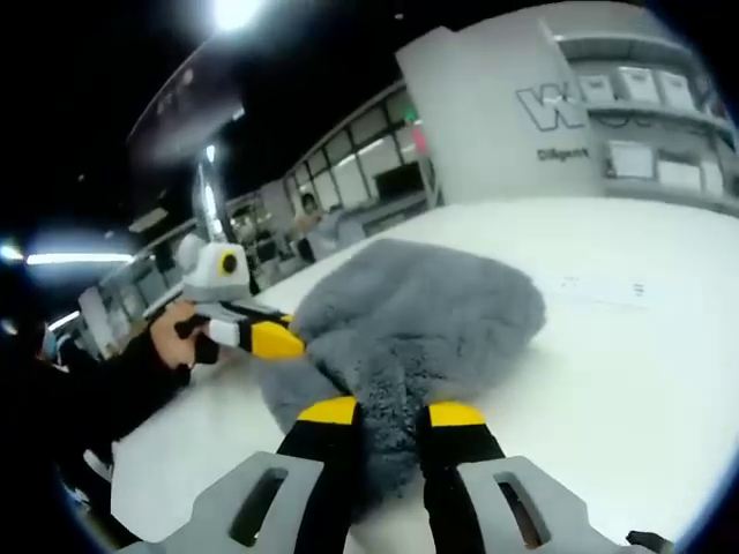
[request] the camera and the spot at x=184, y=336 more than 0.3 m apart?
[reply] No.
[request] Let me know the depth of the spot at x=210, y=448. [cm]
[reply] ~14.7 cm.
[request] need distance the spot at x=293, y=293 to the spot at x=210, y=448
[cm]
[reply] ~38.1 cm.
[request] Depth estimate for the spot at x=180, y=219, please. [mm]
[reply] ~3831 mm.
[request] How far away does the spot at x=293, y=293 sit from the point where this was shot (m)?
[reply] ~0.501 m.
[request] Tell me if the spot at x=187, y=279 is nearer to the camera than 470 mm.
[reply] Yes.
